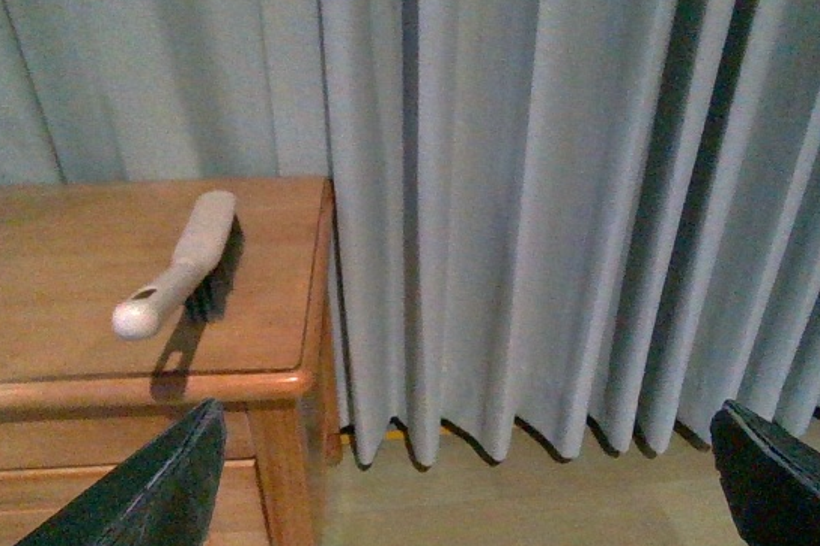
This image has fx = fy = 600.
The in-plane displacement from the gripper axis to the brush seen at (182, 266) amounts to 0.175 meters to the left and 0.131 meters down.
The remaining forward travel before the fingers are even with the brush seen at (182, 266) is 0.301 meters.
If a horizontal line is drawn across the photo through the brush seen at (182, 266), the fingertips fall below it.
